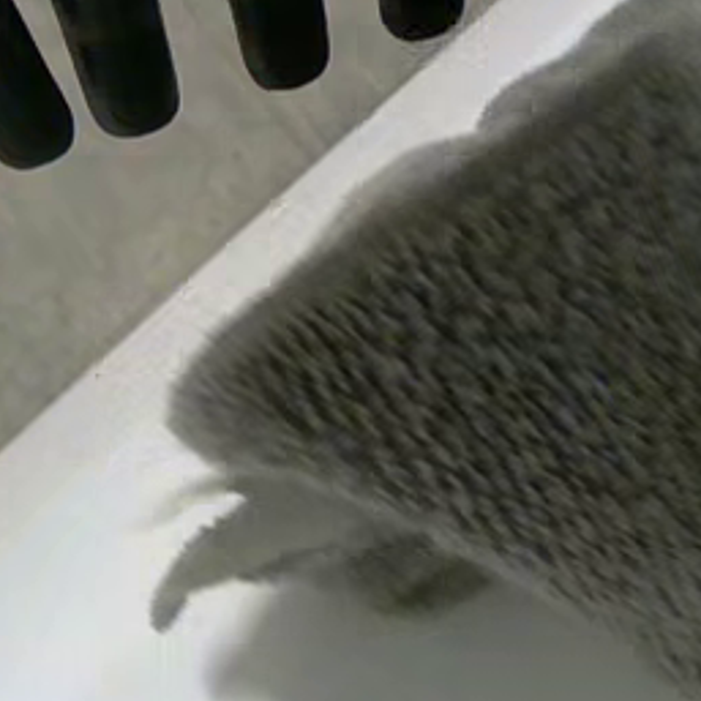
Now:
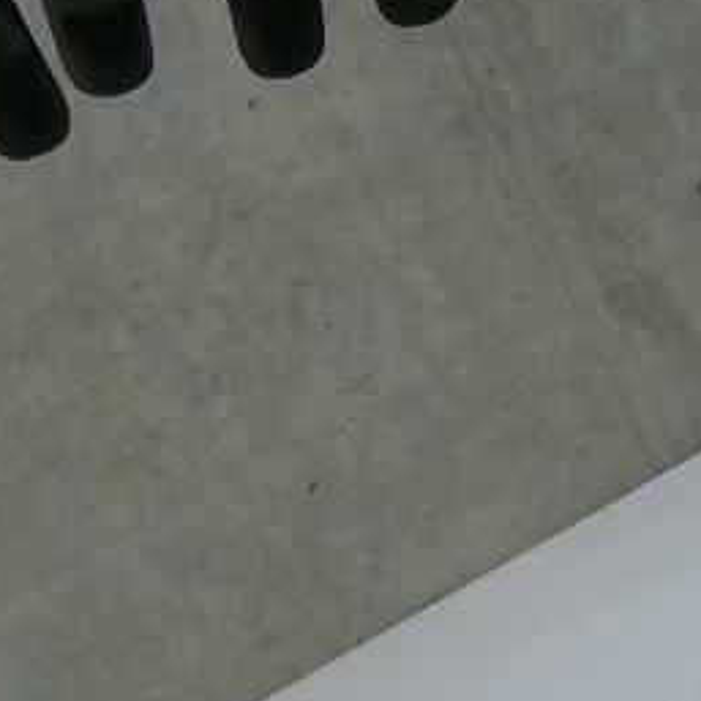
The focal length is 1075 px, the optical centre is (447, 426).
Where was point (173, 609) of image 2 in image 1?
out of view
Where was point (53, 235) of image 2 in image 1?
out of view
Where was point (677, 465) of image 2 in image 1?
[329, 148]
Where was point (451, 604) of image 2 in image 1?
[142, 328]
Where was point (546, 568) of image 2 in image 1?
[220, 273]
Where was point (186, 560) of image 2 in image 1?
out of view
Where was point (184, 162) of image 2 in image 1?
out of view
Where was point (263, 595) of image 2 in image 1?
out of view
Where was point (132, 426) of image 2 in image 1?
out of view
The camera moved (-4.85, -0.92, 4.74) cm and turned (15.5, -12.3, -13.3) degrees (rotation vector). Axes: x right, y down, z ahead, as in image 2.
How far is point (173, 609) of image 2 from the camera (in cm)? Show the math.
In image 1: out of view, so can't triangulate
Estimated depth ≈ 63.0 cm
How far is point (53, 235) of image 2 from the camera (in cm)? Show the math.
In image 1: out of view, so can't triangulate
Estimated depth ≈ 60.6 cm
